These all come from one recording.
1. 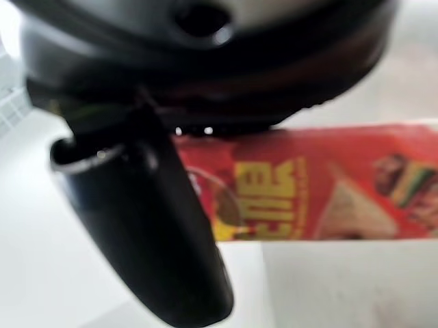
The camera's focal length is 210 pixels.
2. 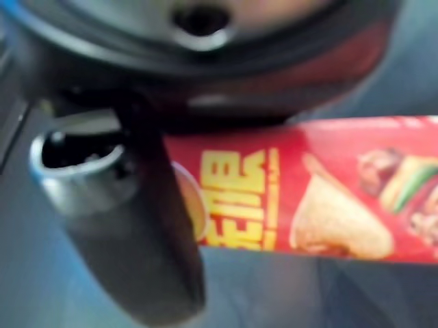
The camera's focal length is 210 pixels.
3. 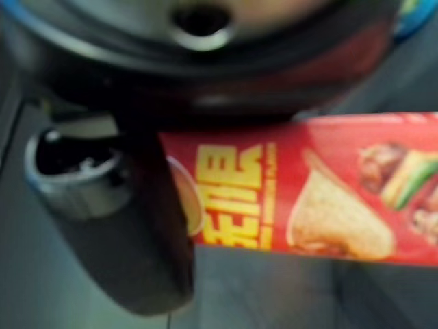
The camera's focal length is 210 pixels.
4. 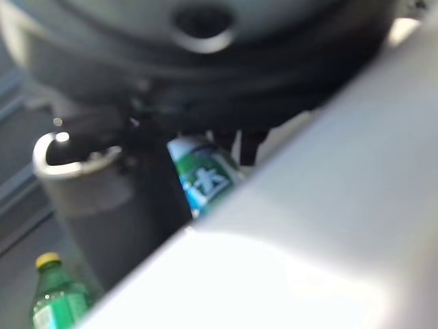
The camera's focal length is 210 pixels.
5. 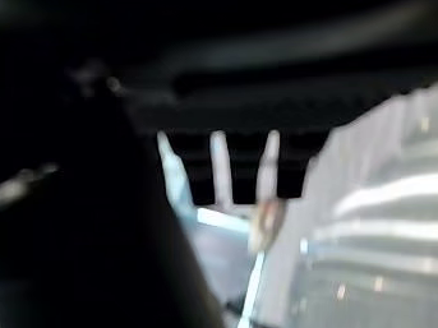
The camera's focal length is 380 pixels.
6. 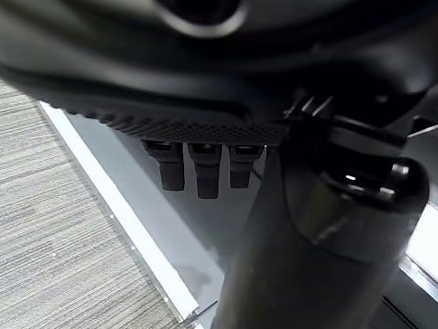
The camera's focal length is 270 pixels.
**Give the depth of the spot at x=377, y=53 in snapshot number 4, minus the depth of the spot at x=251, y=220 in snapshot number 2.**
-23mm

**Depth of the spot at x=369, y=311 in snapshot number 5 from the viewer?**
Roughly 295mm

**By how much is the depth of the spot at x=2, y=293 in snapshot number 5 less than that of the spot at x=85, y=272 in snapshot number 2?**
188mm

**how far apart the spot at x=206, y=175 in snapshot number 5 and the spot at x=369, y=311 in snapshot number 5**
Roughly 219mm

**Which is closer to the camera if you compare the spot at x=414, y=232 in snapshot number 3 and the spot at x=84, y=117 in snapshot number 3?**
The spot at x=84, y=117 in snapshot number 3

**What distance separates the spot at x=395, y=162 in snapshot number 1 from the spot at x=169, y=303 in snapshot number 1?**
Roughly 88mm

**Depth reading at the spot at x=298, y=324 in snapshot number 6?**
Roughly 62mm

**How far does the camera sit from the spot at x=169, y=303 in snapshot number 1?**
Roughly 66mm

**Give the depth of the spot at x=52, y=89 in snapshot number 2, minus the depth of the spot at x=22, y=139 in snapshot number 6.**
-722mm

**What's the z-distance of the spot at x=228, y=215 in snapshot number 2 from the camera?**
Roughly 79mm

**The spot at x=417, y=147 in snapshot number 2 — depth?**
Roughly 71mm

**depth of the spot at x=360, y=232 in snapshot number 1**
Roughly 77mm

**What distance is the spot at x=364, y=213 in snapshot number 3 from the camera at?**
Roughly 72mm

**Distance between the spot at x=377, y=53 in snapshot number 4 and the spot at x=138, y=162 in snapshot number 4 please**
Roughly 71mm

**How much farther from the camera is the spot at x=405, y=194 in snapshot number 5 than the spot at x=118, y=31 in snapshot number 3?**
270mm

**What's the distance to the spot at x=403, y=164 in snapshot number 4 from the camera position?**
Roughly 47mm

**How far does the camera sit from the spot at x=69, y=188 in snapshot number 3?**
Roughly 48mm

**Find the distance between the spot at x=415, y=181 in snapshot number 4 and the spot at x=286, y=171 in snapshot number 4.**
Roughly 27mm

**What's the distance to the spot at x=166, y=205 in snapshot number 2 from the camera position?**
Roughly 62mm

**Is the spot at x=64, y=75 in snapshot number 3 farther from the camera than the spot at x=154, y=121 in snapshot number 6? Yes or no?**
No

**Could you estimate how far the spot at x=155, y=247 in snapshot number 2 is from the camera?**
Roughly 62mm

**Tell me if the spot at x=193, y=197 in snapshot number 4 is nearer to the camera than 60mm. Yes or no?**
No

